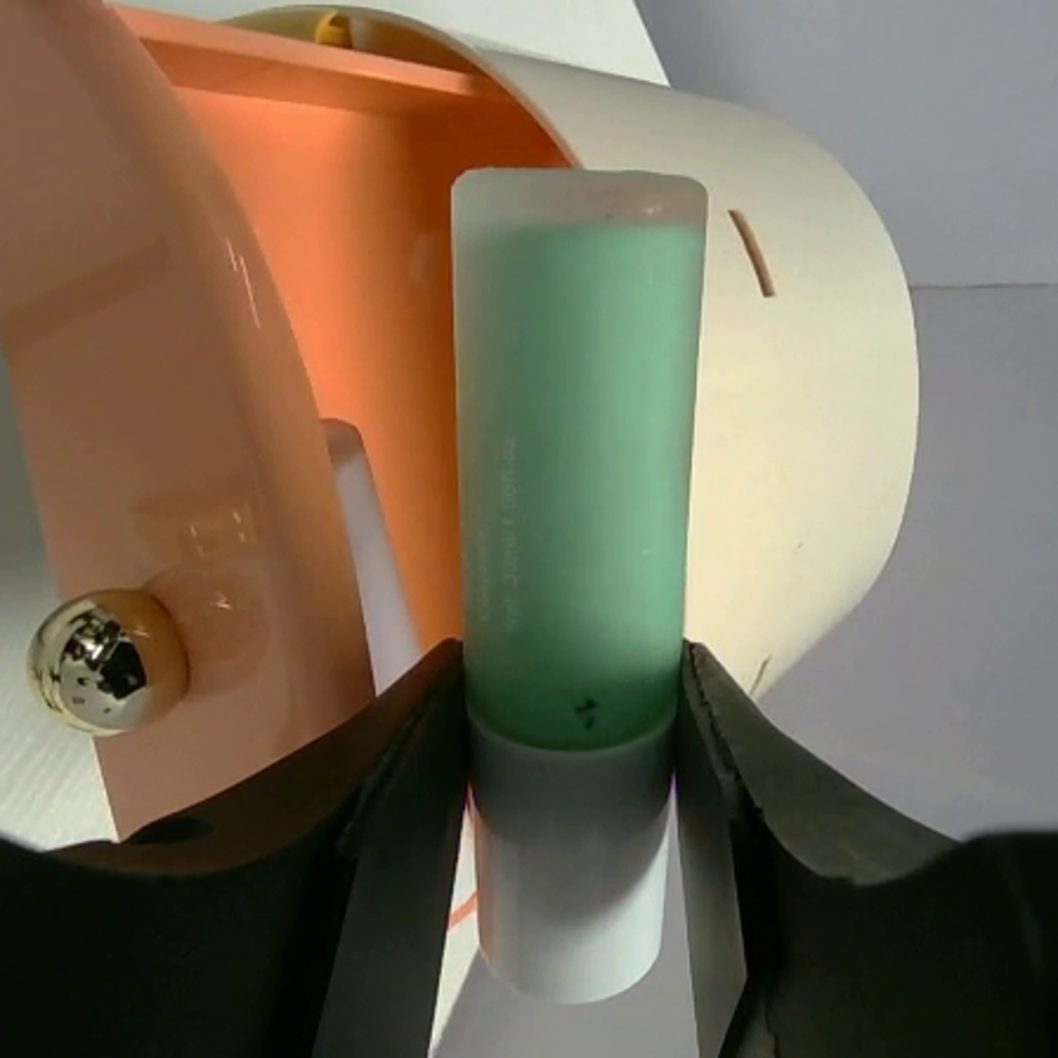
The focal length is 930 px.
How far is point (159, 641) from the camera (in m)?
0.143
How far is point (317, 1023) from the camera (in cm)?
6.9
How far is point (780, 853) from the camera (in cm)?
6.9
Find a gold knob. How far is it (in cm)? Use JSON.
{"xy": [105, 655], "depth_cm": 13.9}
